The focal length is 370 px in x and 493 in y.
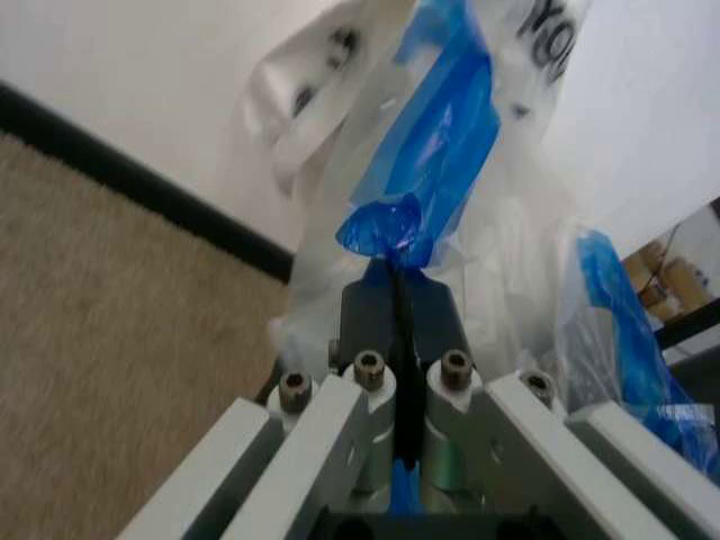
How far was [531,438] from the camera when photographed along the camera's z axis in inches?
2.56

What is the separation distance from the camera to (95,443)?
0.353 m

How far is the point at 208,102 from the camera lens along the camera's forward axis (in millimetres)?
412

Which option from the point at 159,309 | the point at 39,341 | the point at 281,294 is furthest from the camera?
the point at 281,294

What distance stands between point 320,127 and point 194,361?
263 mm

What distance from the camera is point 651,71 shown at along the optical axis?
43.2cm

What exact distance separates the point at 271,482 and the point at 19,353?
416mm

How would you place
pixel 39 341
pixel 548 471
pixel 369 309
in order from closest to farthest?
pixel 548 471 < pixel 369 309 < pixel 39 341

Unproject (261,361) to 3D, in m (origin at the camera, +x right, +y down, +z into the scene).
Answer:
(-0.138, 0.094, 0.515)

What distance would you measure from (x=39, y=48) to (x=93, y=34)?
5.8 centimetres

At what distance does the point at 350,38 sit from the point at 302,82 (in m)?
0.059

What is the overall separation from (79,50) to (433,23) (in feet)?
1.314

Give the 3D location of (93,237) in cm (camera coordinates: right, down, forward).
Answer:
(-31.4, -3.1, 42.7)

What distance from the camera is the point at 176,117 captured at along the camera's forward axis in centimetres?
42.0

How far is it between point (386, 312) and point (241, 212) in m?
0.444

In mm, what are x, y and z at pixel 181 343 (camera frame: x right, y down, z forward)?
(-218, 65, 447)

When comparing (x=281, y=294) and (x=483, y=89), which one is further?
(x=281, y=294)

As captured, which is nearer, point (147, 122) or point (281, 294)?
point (147, 122)

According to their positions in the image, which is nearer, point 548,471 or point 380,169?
point 548,471

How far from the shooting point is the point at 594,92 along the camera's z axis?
442 mm

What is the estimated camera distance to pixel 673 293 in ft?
11.895

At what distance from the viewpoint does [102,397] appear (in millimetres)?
372

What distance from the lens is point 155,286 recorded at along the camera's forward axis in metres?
0.454
